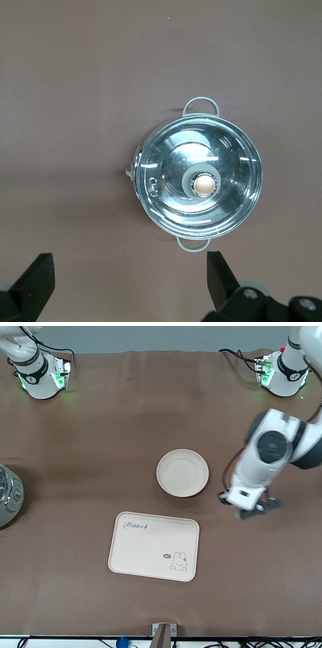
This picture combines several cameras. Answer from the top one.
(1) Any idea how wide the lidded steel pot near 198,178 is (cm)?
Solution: About 23.6cm across.
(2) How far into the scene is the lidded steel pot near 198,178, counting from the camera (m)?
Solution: Roughly 0.441m from the viewpoint.
